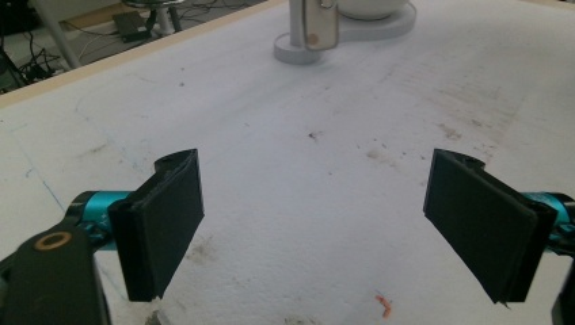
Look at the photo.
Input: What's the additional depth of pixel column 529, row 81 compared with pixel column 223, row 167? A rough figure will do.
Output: approx. 8 cm
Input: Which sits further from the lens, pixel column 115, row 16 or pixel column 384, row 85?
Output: pixel column 115, row 16
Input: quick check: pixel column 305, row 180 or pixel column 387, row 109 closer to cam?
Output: pixel column 305, row 180
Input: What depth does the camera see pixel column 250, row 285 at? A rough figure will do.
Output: approx. 16 cm
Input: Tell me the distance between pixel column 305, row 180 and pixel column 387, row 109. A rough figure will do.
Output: approx. 12 cm
